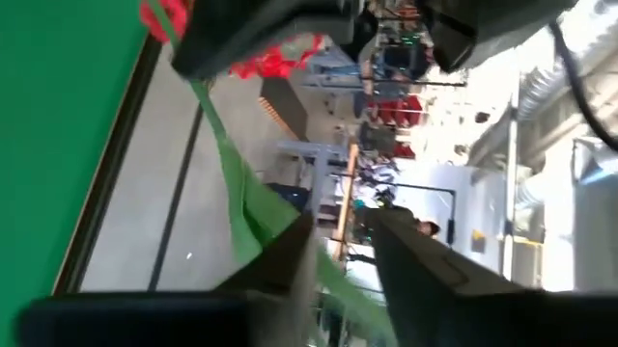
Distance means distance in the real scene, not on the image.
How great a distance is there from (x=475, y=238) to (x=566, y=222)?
1032 millimetres

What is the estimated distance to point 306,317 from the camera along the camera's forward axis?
0.077 meters

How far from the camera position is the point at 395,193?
408.8 cm

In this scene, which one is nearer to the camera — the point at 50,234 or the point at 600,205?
the point at 50,234

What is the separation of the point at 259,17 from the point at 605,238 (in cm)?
355.3

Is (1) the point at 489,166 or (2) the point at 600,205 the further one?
(1) the point at 489,166

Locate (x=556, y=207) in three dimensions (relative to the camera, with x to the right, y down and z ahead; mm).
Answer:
(2348, 341, 2922)

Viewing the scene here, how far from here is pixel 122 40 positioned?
466 mm

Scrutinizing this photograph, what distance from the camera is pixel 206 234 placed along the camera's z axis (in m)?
2.277

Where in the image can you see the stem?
[227, 165]

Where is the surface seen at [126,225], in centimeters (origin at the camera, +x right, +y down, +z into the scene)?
(-91.9, 27.3, 158.8)

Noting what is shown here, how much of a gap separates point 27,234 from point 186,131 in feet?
5.380

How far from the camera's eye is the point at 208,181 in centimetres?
220.9

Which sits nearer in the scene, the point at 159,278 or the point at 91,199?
the point at 91,199

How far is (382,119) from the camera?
14.017ft

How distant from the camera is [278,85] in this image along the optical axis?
10.151 feet

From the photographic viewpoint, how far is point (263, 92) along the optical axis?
2.804 meters

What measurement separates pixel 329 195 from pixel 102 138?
2.924m
